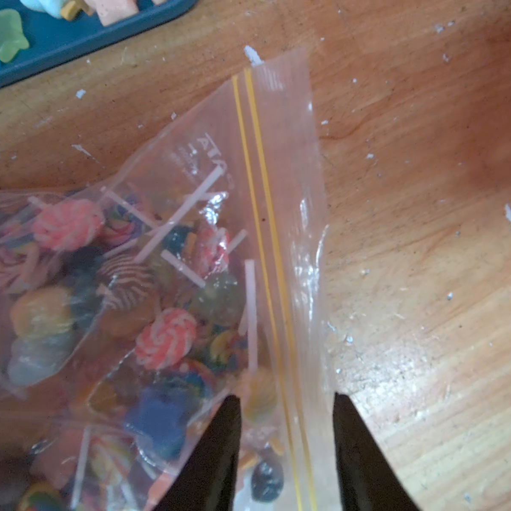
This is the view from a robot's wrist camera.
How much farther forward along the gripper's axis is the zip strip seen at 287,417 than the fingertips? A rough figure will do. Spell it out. Two centimetres
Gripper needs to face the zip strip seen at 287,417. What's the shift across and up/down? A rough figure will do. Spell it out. Zero centimetres right and four centimetres down
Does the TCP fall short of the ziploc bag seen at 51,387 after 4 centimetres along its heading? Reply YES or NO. NO
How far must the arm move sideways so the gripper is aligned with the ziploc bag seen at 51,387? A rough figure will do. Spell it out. Nine centimetres left
